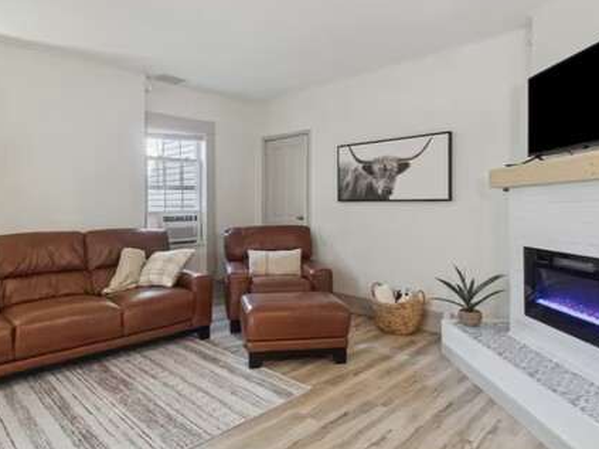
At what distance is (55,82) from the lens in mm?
3412

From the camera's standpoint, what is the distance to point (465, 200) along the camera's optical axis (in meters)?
3.57

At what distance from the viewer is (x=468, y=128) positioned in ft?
11.6

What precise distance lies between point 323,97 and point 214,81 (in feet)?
4.29

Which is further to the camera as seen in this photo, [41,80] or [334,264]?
[334,264]

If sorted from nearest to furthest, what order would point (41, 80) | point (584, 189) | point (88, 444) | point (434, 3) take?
point (88, 444)
point (584, 189)
point (434, 3)
point (41, 80)

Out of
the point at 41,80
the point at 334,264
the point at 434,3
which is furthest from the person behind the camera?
the point at 334,264

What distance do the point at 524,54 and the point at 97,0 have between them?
328 centimetres

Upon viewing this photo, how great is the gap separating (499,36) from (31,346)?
14.0 feet

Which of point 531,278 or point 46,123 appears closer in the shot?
point 531,278

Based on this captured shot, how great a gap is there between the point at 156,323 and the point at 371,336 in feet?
6.11

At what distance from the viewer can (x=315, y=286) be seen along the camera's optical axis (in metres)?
3.69

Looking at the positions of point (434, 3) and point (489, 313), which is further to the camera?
point (489, 313)

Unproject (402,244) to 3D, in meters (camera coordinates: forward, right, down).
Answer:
(4.00, 1.03, 0.19)

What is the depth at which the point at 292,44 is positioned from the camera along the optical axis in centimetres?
334

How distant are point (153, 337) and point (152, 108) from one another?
261 cm

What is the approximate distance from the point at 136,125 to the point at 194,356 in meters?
2.52

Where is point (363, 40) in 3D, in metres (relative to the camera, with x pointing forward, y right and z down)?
(3.32, 0.54, -1.61)

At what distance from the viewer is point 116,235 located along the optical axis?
346 cm

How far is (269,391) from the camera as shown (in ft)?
8.08

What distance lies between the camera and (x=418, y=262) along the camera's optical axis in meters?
3.89

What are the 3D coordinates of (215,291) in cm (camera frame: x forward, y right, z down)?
(492, -109, 85)

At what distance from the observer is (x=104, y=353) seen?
2.87m
